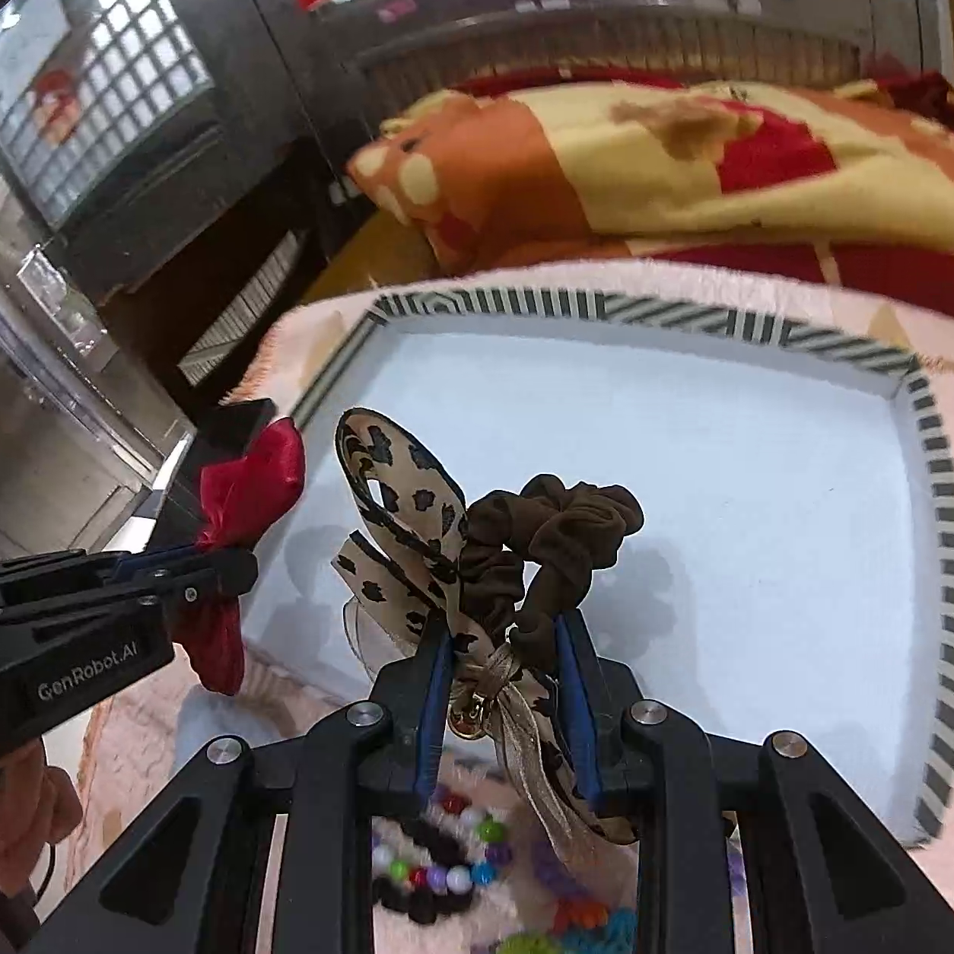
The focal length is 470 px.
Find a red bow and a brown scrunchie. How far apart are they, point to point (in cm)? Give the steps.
Red bow: at (252, 491), depth: about 15.2 cm
Brown scrunchie: at (573, 533), depth: about 12.1 cm
Gap in the image plane: about 10.7 cm
Depth gap = 15.2 - 12.1 = 3.1 cm
Straight-line distance = sqrt(gap in the image plane^2 + depth gap^2) = sqrt(10.7^2 + 3.1^2) = 11.1 cm
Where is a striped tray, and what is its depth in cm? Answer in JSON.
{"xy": [793, 581], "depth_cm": 16.1}
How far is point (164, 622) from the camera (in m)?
0.101
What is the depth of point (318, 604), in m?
0.212
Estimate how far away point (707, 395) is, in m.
0.217
